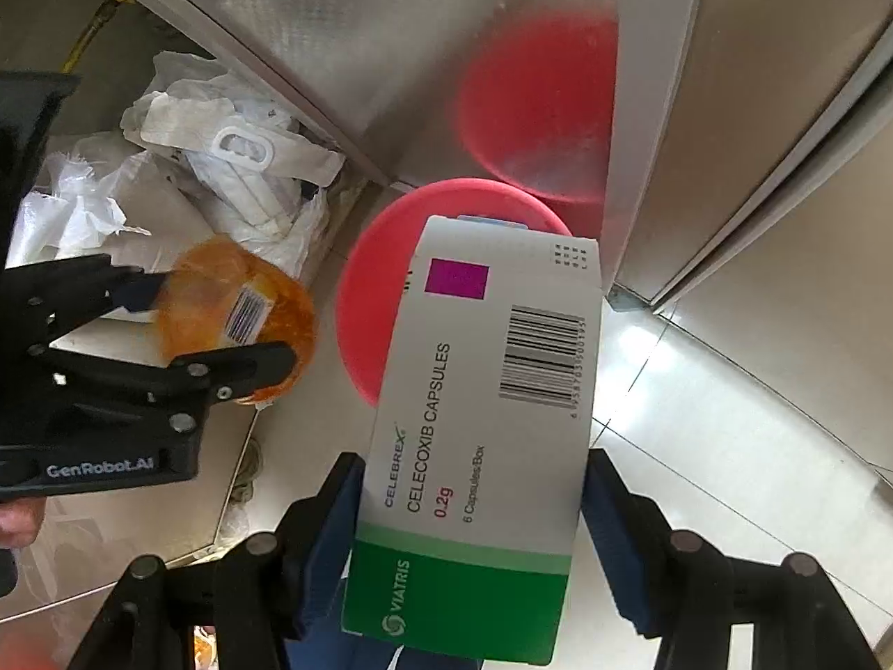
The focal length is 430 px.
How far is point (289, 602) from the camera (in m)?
0.061
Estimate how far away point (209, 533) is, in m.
0.610
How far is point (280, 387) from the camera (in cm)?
14.9
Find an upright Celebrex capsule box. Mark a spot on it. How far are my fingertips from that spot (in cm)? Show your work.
Where the fingertips would meet: at (477, 465), depth ≈ 12.9 cm
Upright Celebrex capsule box: at (478, 432), depth ≈ 10.3 cm
Ahead = object depth − fingertip depth = 10.3 − 12.9 = -2.6 cm
Right of the fingertips ≈ 0.0 cm
Down from the fingertips ≈ -1.6 cm
Total distance = √(ahead² + right² + down²) = √((-2.6)² + 0.0² + (-1.6)²) = 3.1 cm
